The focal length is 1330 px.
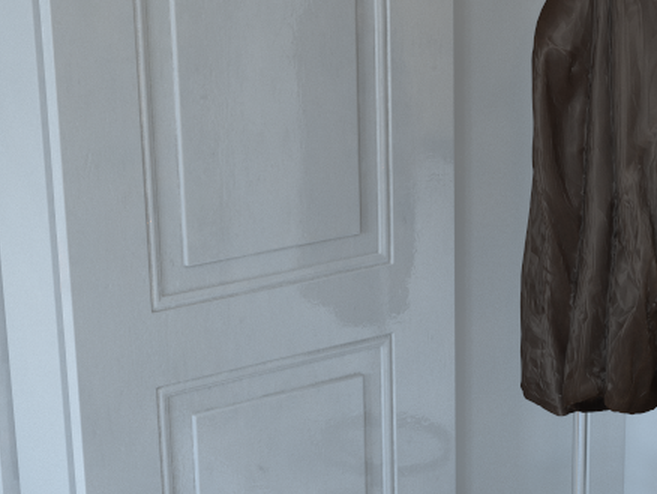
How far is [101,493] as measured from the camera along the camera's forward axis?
1.88 metres

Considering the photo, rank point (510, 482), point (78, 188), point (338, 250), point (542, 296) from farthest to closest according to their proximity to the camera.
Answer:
point (510, 482), point (338, 250), point (542, 296), point (78, 188)

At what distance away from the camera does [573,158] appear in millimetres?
1844

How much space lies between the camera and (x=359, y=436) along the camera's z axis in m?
2.12

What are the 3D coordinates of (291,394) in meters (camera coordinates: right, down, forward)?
(-0.06, 0.22, 2.03)

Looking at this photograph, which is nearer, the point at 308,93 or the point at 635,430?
the point at 308,93

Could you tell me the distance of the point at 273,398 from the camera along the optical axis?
202 centimetres

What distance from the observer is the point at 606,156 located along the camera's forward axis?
182cm

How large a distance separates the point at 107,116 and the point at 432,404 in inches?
30.1

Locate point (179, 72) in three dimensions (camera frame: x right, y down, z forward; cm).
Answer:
(-20, -24, 182)

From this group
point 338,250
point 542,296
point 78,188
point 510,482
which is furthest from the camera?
point 510,482

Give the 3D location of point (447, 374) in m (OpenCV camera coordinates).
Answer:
(0.19, 0.21, 2.21)

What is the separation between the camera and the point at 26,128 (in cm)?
186

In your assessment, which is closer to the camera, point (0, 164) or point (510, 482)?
point (0, 164)

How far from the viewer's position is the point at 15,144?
1905 millimetres

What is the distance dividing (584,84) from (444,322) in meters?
0.51

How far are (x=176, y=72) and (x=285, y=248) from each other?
0.33 m

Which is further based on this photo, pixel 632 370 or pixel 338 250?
pixel 338 250

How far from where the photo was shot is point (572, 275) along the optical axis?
1885 mm

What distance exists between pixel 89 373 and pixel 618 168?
2.50 ft

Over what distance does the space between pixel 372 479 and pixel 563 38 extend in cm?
79

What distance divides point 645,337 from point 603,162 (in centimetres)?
24

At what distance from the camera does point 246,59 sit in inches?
73.9
